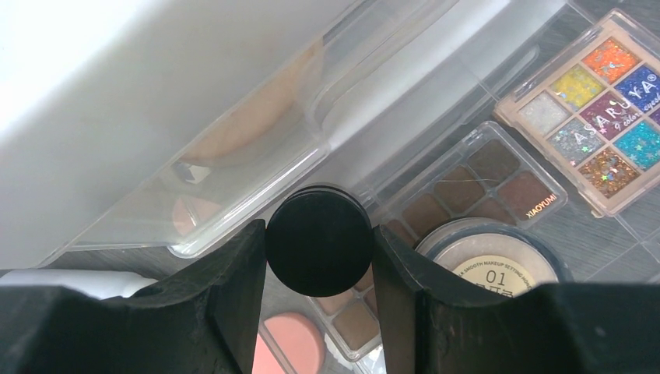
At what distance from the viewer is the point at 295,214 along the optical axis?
135 millimetres

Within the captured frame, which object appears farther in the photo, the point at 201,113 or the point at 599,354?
the point at 201,113

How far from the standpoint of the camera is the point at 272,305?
262 mm

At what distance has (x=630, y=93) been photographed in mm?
152

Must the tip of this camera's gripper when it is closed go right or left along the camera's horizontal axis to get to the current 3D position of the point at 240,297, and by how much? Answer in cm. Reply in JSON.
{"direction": "left", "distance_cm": 2.1}

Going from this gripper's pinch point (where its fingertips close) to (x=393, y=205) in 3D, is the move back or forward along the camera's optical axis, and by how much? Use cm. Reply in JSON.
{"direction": "forward", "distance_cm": 2.5}

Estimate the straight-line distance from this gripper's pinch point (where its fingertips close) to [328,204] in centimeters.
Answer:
2.1

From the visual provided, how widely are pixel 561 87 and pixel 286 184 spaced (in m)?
0.14

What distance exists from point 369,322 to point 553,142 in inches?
4.85

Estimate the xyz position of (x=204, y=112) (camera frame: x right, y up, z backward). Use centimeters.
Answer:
(-2.7, 1.8, -7.5)

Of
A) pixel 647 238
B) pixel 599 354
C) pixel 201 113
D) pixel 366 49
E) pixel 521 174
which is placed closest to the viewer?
pixel 599 354

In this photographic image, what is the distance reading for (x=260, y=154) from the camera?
0.418 feet

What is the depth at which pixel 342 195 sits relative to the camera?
0.13m

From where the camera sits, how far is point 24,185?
61mm

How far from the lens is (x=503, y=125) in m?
0.16

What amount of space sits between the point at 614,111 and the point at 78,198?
0.21 metres

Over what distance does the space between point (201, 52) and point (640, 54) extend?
19.6cm

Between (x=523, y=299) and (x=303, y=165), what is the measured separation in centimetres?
9.7

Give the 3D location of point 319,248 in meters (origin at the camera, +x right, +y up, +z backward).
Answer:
(-0.003, -0.023, -0.136)

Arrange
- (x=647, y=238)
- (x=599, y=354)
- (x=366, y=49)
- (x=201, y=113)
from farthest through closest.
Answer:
(x=647, y=238)
(x=366, y=49)
(x=201, y=113)
(x=599, y=354)

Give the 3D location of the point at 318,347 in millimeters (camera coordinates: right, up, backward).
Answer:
(-5, -110, -235)

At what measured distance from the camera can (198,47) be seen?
0.06 metres

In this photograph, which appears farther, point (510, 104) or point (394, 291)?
point (510, 104)

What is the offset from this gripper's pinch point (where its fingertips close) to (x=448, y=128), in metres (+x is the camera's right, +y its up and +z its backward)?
(0.067, 0.050, -0.024)

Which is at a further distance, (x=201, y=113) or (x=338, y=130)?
(x=338, y=130)

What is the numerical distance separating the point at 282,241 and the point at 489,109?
0.398 ft

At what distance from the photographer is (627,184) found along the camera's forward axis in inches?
5.77
